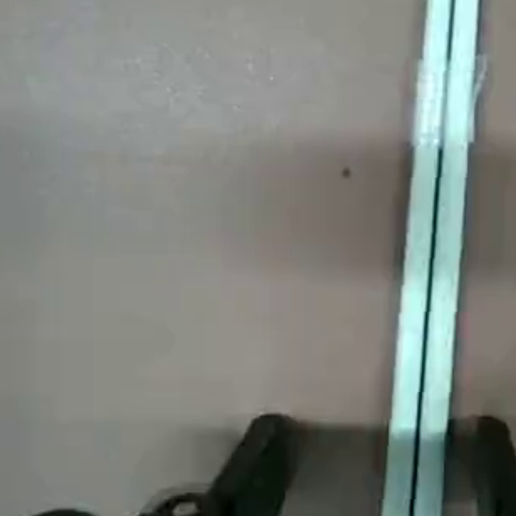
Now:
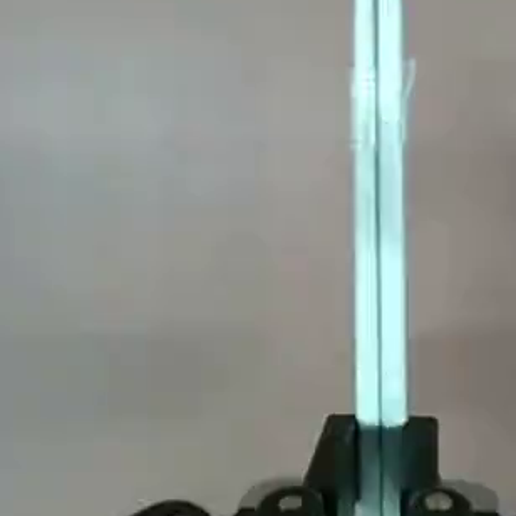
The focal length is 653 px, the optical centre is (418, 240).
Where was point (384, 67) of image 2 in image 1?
moved
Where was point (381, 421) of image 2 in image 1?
moved
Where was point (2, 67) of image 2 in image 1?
out of view
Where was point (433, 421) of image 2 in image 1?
on the gripper
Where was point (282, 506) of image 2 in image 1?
on the gripper
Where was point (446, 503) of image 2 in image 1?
on the gripper
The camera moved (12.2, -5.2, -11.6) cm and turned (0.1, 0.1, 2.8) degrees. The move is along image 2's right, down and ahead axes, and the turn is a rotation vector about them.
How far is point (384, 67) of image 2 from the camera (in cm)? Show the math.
In image 1: it moved, so can't triangulate
Estimated depth ≈ 14.3 cm
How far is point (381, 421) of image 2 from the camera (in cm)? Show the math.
In image 1: it moved, so can't triangulate
Estimated depth ≈ 14.5 cm
